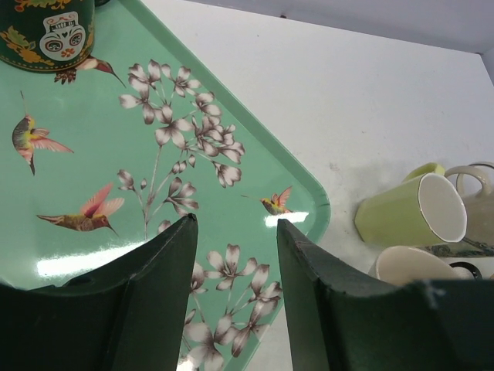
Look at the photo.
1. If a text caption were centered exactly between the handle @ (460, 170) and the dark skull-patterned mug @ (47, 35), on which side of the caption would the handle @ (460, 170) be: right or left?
right
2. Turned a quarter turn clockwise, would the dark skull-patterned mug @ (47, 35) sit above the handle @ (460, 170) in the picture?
yes
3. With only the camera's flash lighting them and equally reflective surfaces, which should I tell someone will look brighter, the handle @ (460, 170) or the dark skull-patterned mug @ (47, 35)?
the dark skull-patterned mug
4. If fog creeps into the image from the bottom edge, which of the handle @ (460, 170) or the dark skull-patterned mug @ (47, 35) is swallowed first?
the handle
